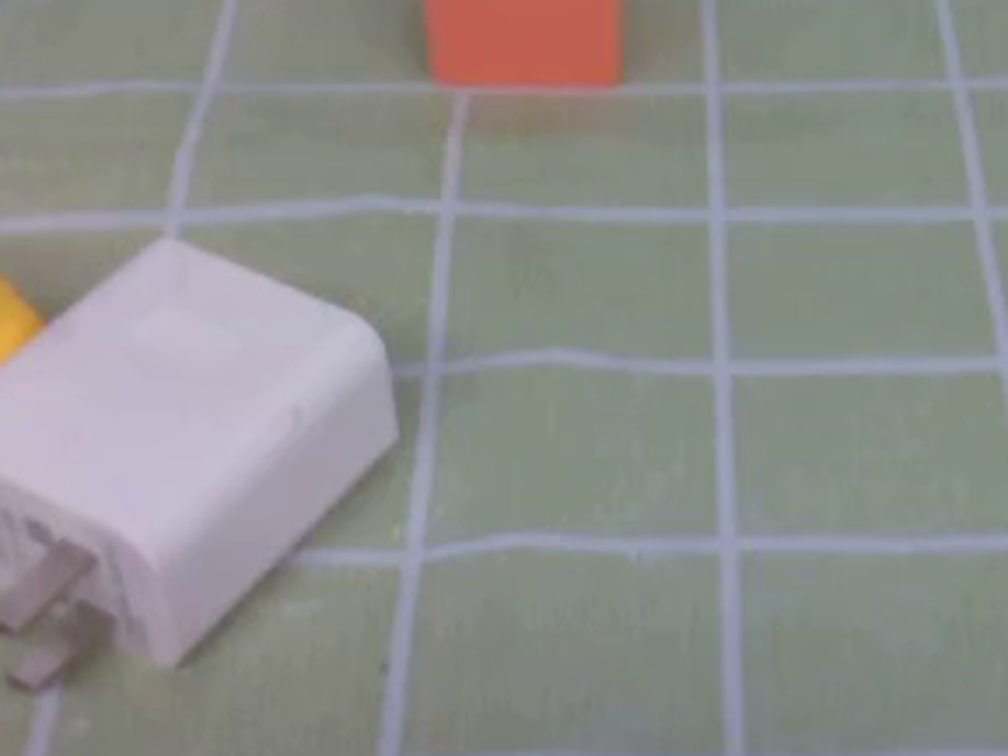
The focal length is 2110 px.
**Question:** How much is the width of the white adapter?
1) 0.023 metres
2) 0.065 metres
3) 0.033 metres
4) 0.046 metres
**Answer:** 2

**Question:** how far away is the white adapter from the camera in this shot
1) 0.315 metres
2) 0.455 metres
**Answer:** 1

